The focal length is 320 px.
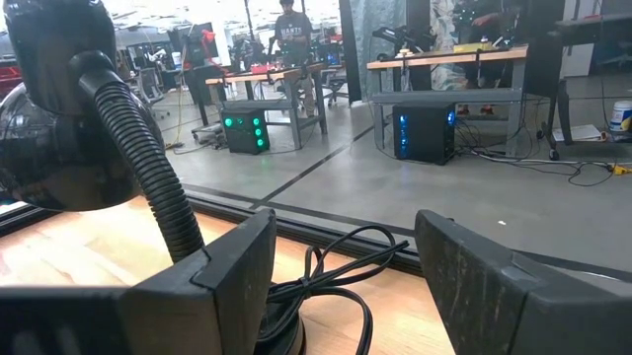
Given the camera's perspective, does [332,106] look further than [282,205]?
Yes

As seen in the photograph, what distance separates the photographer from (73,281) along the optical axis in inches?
15.95

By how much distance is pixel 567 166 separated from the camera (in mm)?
2121

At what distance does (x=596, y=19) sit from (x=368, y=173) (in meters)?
1.856

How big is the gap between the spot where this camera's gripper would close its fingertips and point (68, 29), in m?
0.227

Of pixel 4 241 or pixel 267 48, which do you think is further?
pixel 267 48

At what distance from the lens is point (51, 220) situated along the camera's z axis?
59.6 centimetres

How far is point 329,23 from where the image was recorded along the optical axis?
359.2 centimetres

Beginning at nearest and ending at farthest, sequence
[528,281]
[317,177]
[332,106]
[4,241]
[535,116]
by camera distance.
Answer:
[528,281] → [4,241] → [317,177] → [535,116] → [332,106]

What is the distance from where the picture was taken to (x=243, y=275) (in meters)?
0.073

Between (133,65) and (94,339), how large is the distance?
4292 mm

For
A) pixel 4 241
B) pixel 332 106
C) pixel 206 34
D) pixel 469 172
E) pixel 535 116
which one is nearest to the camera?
pixel 4 241

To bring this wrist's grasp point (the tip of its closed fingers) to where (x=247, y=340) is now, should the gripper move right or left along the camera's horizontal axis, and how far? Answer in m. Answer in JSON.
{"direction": "left", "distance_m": 0.028}

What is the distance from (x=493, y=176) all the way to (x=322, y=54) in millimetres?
2351

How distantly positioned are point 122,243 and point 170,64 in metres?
3.773

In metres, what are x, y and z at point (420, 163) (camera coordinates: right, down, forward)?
(0.803, -0.121, 2.472)

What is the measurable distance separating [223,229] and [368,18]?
11.467 ft

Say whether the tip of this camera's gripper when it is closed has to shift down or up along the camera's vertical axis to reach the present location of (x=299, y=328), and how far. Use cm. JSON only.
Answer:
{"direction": "down", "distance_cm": 11.1}

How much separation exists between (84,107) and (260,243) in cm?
20.8

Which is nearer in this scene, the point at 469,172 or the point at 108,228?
the point at 108,228

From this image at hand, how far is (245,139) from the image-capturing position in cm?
311.4

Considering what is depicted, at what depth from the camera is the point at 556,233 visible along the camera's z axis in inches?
58.61

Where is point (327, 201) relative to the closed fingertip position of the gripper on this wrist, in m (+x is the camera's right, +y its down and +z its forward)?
(0.061, 0.130, 1.974)

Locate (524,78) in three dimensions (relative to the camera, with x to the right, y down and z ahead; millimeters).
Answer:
(1447, -698, 2198)

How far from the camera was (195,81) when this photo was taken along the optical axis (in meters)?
3.245

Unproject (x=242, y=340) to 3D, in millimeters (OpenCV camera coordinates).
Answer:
(-17, 38, 75)

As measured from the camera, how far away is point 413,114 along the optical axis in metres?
2.409
